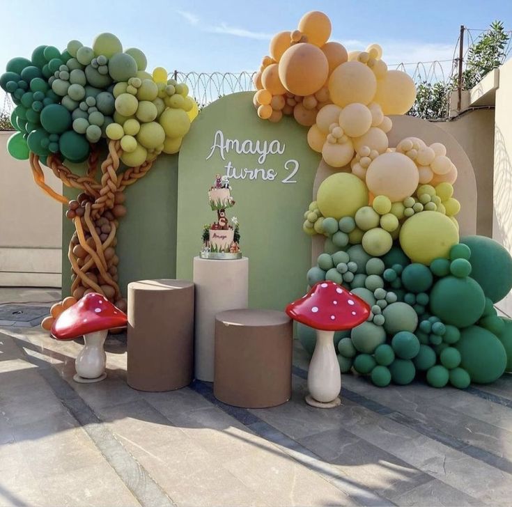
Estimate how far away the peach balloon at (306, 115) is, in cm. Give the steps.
Edges: (293, 112), (315, 121)
Physical size ~ 27.0 cm
Size in pixels = sqrt((315 - 293)**2 + (121 - 112)**2) = 24 px
Focal length ~ 500 px
Distance from the camera = focal length * physical size / size in pixels = 500 * 27.0 / 24 = 562.5 cm
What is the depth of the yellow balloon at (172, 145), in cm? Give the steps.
Edges: (163, 145), (181, 145)
Physical size ~ 21.3 cm
Size in pixels = 181 - 163 = 18 px
Distance from the camera = focal length * physical size / size in pixels = 500 * 21.3 / 18 = 591.7 cm
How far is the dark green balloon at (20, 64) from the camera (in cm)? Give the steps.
Edges: (6, 64), (31, 64)
Physical size ~ 28.3 cm
Size in pixels = 31 - 6 = 25 px
Distance from the camera = focal length * physical size / size in pixels = 500 * 28.3 / 25 = 566.0 cm
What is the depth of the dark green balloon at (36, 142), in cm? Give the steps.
Edges: (38, 128), (38, 156)
Physical size ~ 31.9 cm
Size in pixels = 156 - 128 = 28 px
Distance from the camera = focal length * physical size / size in pixels = 500 * 31.9 / 28 = 569.6 cm
